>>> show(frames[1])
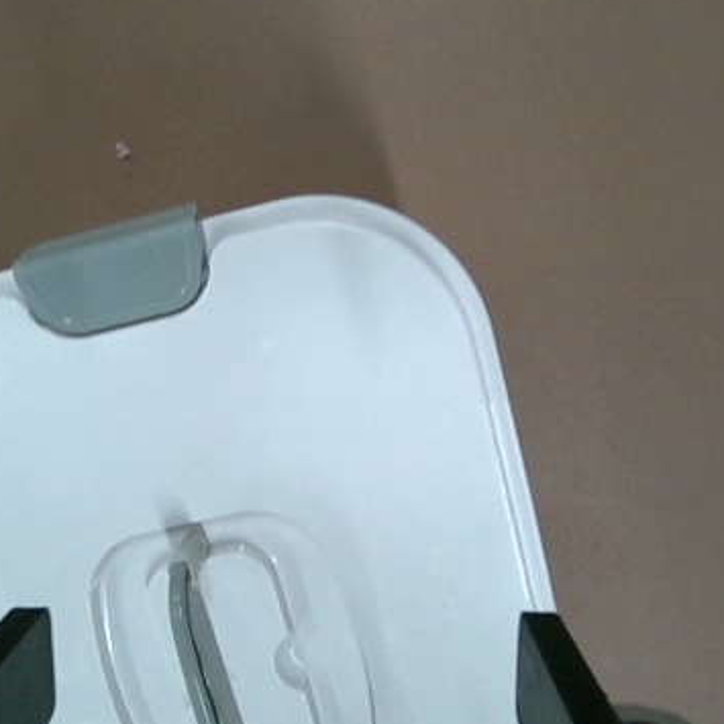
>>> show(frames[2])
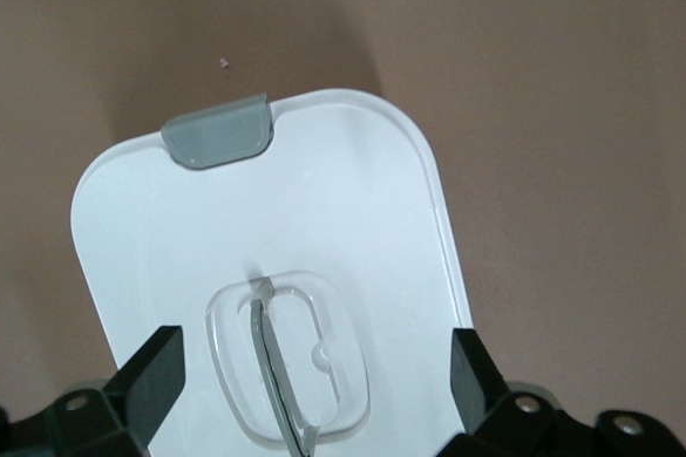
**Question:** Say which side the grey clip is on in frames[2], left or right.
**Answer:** left

